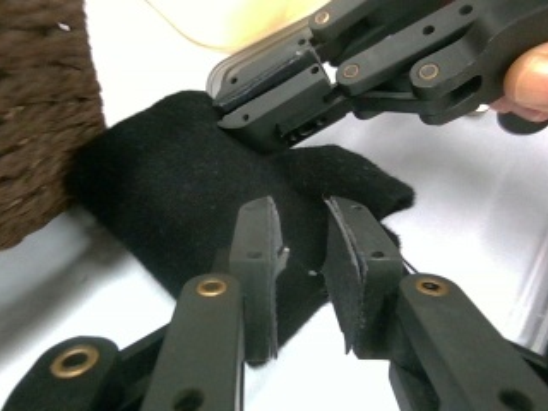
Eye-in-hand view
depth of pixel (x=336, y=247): 8.5 centimeters
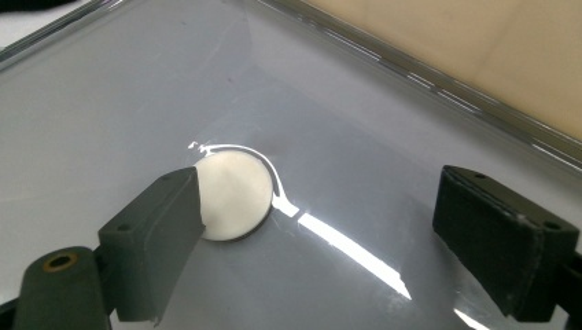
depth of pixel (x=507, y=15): 10.1 centimeters
